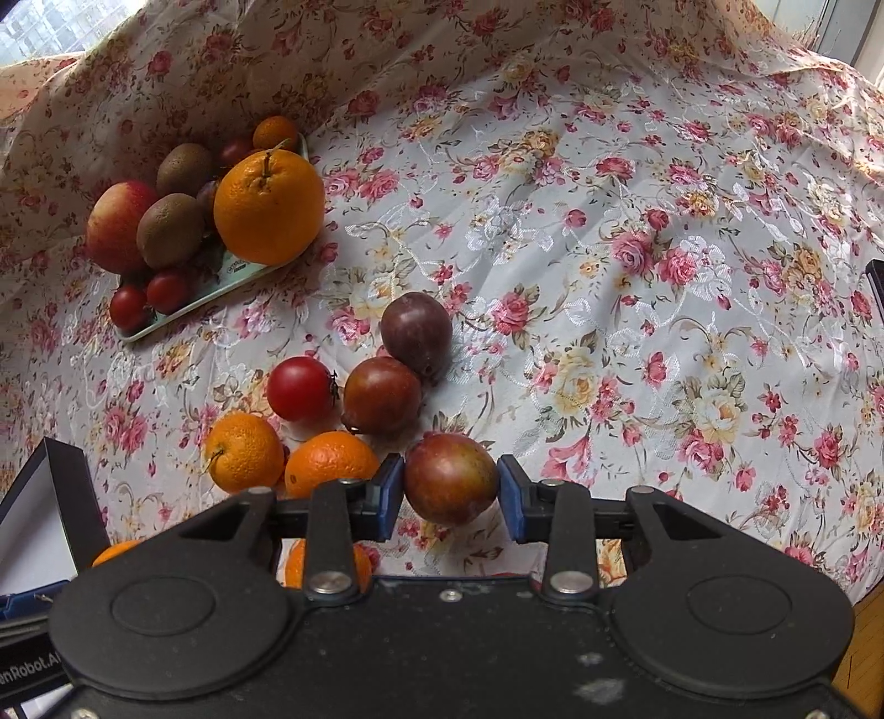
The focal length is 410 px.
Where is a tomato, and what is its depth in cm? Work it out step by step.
Pixel: (301, 387)
Edge pixels: (297, 356), (302, 421)
Span in the image = sqrt((302 - 297)^2 + (421 - 356)^2) = 65 px
True span ≈ 3.1 cm
Depth = focal length * true span / span in the image = 410 * 3.1 / 65 = 19.6 cm
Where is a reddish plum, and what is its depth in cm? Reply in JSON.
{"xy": [451, 479], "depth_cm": 11.8}
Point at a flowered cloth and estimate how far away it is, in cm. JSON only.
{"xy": [636, 277], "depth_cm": 20.8}
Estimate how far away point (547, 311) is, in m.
0.21
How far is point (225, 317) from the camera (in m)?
0.23
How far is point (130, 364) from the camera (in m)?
0.23
